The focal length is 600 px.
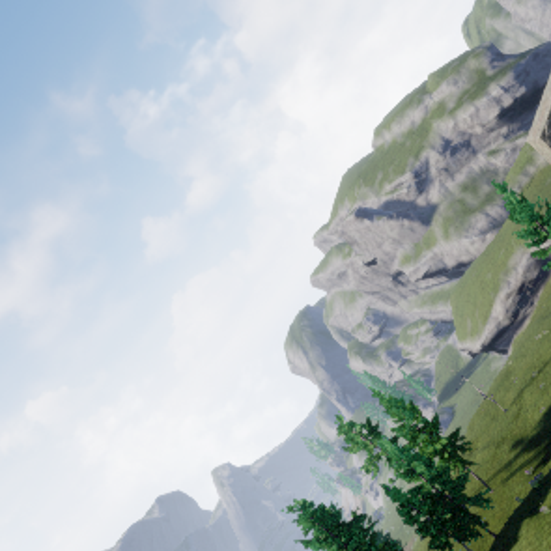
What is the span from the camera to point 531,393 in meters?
52.9

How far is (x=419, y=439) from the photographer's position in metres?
43.3

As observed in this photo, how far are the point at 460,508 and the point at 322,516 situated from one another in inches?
375

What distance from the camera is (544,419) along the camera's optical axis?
4702cm

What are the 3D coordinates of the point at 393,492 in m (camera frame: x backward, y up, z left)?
(-36.67, -14.19, -7.71)

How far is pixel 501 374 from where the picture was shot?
62.9m

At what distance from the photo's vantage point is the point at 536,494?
3466cm

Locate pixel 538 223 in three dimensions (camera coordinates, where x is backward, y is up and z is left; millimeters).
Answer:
(-43580, 3780, -19631)

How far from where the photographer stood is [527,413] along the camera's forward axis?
166ft

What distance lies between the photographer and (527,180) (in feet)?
261

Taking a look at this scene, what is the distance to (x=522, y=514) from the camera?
34.4m

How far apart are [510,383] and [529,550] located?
1188 inches

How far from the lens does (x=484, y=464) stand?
49944 mm

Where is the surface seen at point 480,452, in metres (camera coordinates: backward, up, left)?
(-52.56, -16.72, -19.51)
